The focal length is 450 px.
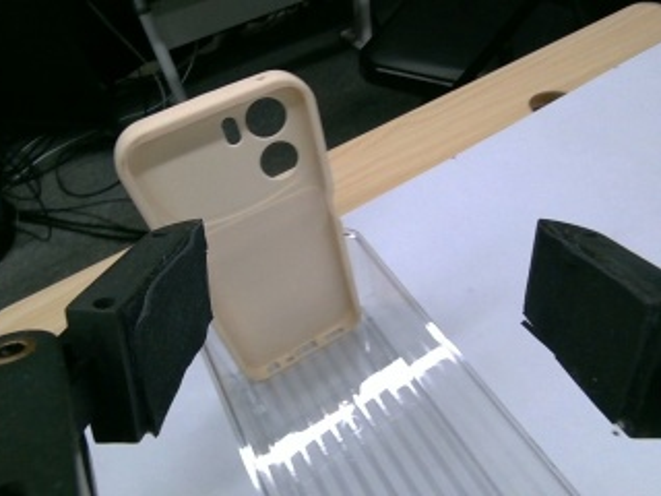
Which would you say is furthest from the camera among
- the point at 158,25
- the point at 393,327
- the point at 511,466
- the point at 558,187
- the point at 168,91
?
the point at 168,91

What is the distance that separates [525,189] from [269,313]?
0.738 feet

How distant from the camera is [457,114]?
444 millimetres

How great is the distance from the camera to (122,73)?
1.627 meters

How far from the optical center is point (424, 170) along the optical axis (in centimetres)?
39.3

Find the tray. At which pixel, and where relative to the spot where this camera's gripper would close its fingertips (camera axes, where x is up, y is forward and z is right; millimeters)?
(399, 412), offset (-86, 139, 27)

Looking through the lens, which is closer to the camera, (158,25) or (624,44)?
(624,44)

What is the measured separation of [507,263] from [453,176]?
0.094m

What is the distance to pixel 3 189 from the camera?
142.5 cm

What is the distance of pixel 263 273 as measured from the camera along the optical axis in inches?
9.08

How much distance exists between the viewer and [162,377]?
8.0 centimetres

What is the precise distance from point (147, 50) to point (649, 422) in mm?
1791

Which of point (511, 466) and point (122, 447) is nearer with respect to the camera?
point (511, 466)

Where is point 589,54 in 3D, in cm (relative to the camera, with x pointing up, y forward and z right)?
(21.3, 48.4, 28.7)

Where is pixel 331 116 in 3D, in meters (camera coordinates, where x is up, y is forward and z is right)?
(0.438, 1.492, 0.005)

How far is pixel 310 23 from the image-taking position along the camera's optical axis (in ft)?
6.312

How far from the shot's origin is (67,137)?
158.6 centimetres

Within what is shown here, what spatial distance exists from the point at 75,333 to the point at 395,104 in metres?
1.536
